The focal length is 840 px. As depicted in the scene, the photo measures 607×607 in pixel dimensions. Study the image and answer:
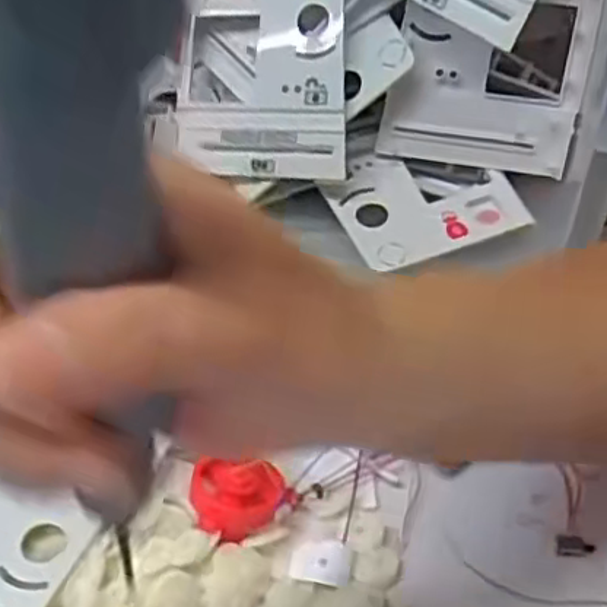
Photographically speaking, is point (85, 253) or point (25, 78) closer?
point (25, 78)

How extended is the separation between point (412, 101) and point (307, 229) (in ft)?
0.36

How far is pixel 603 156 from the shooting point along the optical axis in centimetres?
45.5

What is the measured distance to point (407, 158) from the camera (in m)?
0.57

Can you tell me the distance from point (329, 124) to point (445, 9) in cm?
9.7

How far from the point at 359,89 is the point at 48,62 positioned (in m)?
0.43

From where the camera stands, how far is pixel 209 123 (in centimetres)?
56.5

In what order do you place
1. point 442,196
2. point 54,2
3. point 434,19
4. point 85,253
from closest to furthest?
point 54,2, point 85,253, point 434,19, point 442,196

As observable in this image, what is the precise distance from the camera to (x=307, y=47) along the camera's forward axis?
1.776 ft

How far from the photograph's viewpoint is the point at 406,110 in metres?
0.55

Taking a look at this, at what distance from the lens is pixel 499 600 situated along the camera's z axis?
38.7 centimetres

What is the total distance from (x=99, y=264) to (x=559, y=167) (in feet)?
1.42

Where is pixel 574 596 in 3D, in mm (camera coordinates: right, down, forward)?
(128, 139, 395)

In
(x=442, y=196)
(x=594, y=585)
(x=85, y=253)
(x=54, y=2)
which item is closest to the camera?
(x=54, y=2)

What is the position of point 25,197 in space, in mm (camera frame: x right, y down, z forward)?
(-52, -20, 160)

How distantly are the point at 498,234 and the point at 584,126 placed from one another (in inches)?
3.35

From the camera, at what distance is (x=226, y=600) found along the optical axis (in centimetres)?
39.7

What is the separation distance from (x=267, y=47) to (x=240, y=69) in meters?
0.03

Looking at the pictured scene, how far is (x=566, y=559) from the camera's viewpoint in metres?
0.41

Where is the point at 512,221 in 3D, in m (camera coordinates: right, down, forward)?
(0.132, -0.052, 0.532)

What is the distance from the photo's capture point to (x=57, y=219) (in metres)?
0.16

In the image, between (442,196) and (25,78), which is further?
(442,196)

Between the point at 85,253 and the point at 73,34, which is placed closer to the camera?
the point at 73,34
